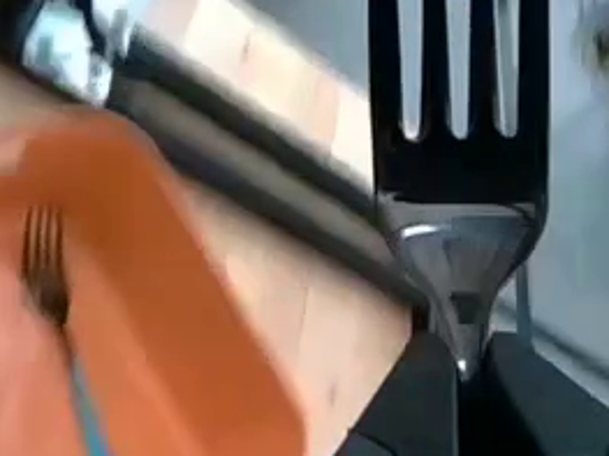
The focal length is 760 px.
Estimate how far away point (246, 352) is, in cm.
37.1
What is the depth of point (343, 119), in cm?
62.7
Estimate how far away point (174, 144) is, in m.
0.48
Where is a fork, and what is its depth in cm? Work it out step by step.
Pixel: (461, 186)
Opposite edges: (371, 112), (547, 112)
Size in pixels = 547 - 371 = 176 px
Physical size ≈ 2.5 cm
Depth = focal length × physical size / size in pixels = 760 × 2.5 / 176 = 10.8 cm
